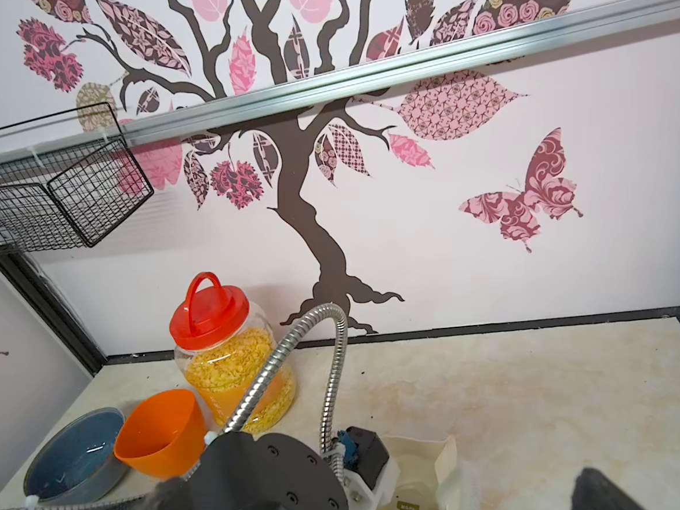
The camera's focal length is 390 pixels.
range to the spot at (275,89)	0.569 m
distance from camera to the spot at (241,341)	0.580 m
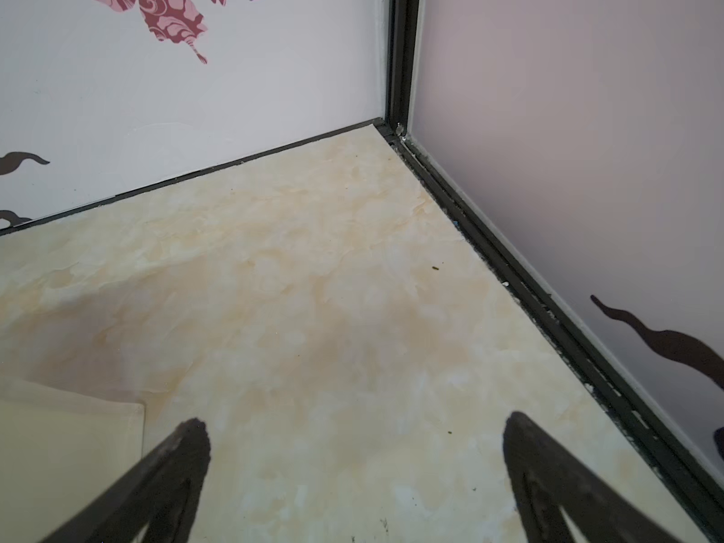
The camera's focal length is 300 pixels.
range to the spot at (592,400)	0.256 m
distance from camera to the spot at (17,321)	0.310 m
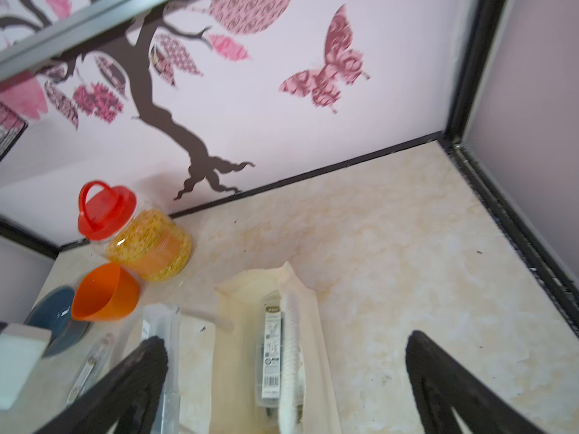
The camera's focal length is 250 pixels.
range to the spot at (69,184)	0.642 m
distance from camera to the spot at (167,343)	0.184 m
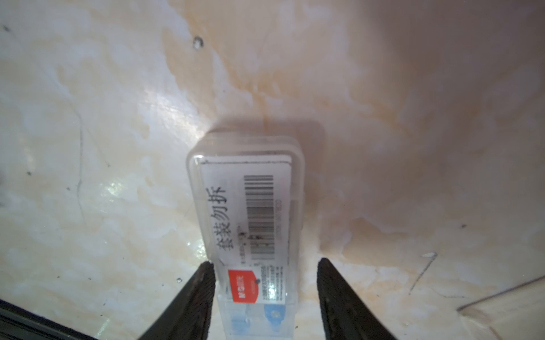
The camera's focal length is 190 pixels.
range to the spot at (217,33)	0.063 m
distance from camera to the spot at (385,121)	0.073 m
